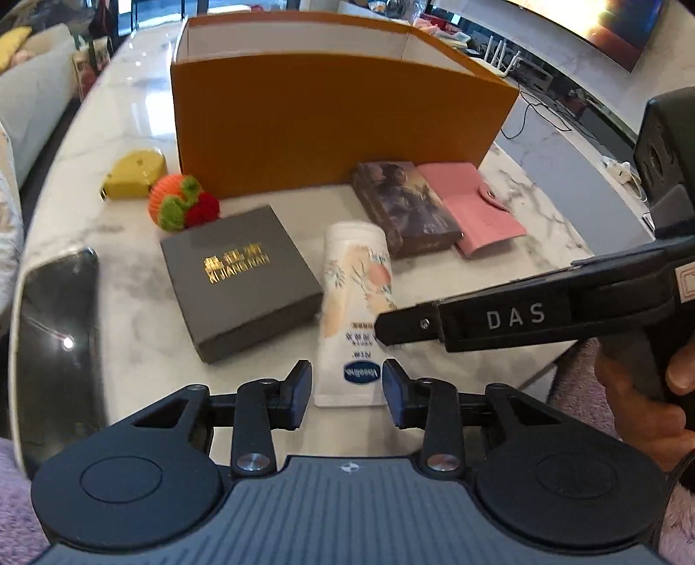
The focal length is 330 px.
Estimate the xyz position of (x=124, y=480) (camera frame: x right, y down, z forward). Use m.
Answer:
(-0.044, 0.037, 0.043)

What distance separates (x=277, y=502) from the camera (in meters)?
0.047

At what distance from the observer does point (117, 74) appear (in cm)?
36.8

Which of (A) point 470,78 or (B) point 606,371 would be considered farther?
(A) point 470,78

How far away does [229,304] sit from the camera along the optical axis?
155 millimetres

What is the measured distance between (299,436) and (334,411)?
2.3cm

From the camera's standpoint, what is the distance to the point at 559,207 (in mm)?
999

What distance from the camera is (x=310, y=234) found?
0.772 ft

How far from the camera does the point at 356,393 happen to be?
167 millimetres

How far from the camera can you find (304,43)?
0.312 metres

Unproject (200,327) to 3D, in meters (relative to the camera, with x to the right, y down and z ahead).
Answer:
(-0.072, 0.018, 0.145)

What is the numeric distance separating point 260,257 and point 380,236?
0.079 m

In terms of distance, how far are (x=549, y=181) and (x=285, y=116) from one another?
1173 mm

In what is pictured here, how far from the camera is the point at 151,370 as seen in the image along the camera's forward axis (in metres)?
0.158

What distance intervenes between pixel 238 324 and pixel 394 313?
0.076 meters

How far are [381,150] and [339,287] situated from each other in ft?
0.454

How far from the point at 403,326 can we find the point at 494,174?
0.972ft

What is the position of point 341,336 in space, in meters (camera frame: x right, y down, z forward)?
(-0.004, 0.025, 0.172)

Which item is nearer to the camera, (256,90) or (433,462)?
(433,462)

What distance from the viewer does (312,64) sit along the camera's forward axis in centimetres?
16.9

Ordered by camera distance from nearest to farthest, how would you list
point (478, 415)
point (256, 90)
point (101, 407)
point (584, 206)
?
point (478, 415) < point (101, 407) < point (256, 90) < point (584, 206)

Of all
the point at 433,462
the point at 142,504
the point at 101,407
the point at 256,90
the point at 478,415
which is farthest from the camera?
the point at 256,90

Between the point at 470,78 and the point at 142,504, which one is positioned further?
the point at 470,78
